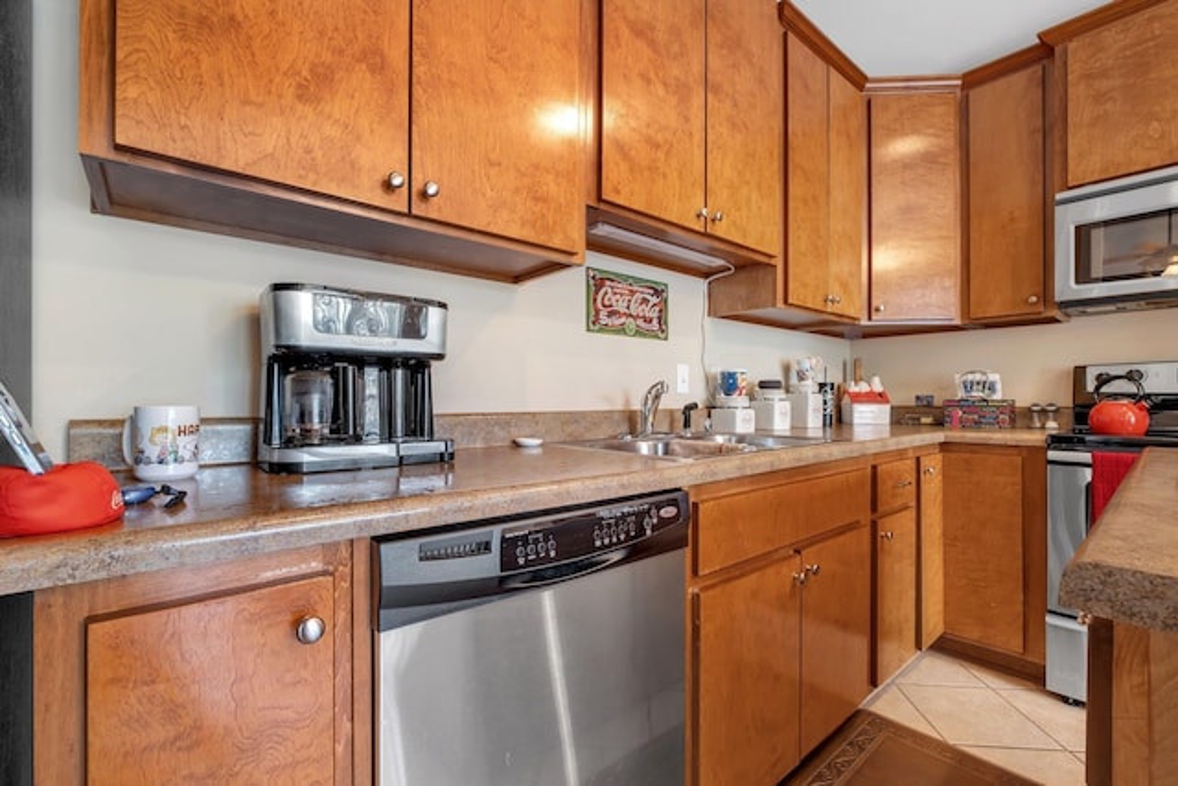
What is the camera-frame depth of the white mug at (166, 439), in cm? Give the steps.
Edge pixels: (121, 444), (199, 444)
Real size across the line of sight ≈ 13.0 cm
Apparent size = 199 - 121 = 78 px
Focal length ≈ 540 px
Distance from the camera = focal length × real size / apparent size = 540 × 13.0 / 78 = 90.0 cm
